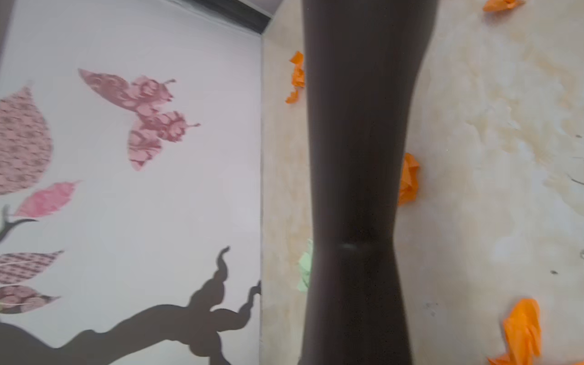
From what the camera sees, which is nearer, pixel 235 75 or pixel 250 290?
pixel 250 290

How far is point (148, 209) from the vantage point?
1.834 feet

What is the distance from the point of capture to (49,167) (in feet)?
1.68

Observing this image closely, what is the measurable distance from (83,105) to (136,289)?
11.52 inches

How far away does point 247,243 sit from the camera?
0.61 metres

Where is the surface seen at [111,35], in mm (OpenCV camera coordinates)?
(-314, -242, 624)

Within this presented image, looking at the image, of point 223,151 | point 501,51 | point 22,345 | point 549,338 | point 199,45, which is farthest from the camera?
point 199,45

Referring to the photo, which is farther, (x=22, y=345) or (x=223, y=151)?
(x=223, y=151)

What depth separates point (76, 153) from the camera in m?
0.54

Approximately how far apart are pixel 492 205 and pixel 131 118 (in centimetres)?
58.7

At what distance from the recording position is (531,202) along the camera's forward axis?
19.0cm

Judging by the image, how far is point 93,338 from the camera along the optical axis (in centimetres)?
46.7

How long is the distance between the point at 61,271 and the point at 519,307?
1.832 feet

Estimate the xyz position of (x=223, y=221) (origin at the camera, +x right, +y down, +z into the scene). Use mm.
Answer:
(-124, 72, 607)

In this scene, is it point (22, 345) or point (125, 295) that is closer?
point (22, 345)

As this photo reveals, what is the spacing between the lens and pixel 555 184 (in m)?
0.18

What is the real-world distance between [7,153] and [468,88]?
1.944 feet

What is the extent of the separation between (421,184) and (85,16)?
637 mm

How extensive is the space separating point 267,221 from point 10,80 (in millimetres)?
414

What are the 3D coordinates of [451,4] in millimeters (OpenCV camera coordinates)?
(151, -155, 278)

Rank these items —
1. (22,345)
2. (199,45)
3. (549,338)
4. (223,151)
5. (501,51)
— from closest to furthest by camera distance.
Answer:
(549,338), (501,51), (22,345), (223,151), (199,45)

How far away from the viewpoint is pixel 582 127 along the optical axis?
0.17 metres

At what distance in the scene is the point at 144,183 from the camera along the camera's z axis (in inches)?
22.47
